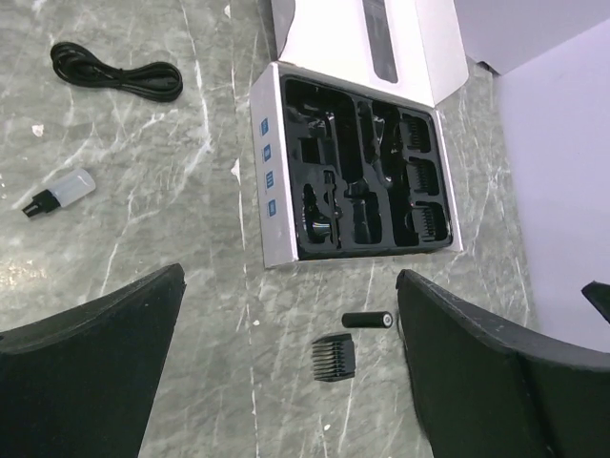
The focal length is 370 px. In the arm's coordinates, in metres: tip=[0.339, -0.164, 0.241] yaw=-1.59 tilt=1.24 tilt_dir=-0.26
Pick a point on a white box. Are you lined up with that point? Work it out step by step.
White box: at (325, 45)
Going straight down, the gripper lands at: (151, 308)
Gap right in the picture: about 0.136 m
Gap up in the picture: about 0.300 m
Picture right, in the arm's axes = (cos(yaw), sin(yaw)) = (cos(-1.59), sin(-1.59)) = (-0.019, -1.000)
Picture up, in the arm's axes = (-sin(yaw), cos(yaw)) = (1.000, -0.019)
Move = gap right * picture right + gap up * picture up = 0.136 * (-0.019, -1.000) + 0.300 * (1.000, -0.019) = (0.297, -0.142) m
Target = tip + move = (0.339, -0.164) + (0.297, -0.142) = (0.636, -0.306) m
Distance to move = sqrt(0.297^2 + (-0.142)^2) = 0.329 m
Lined up (within 0.02 m)? 0.329 >= 0.02, so no
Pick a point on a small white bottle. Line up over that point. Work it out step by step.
Small white bottle: at (77, 183)
Going straight down, the gripper lands at: (151, 308)
Gap right in the picture: about -0.074 m
Gap up in the picture: about 0.094 m
Picture right, in the arm's axes = (cos(yaw), sin(yaw)) = (cos(-1.59), sin(-1.59)) = (-0.019, -1.000)
Picture up, in the arm's axes = (-sin(yaw), cos(yaw)) = (1.000, -0.019)
Move = gap right * picture right + gap up * picture up = -0.074 * (-0.019, -1.000) + 0.094 * (1.000, -0.019) = (0.095, 0.072) m
Target = tip + move = (0.339, -0.164) + (0.095, 0.072) = (0.434, -0.092) m
Distance to move = sqrt(0.095^2 + 0.072^2) = 0.119 m
Lined up before the move (within 0.02 m)? 0.119 >= 0.02, so no
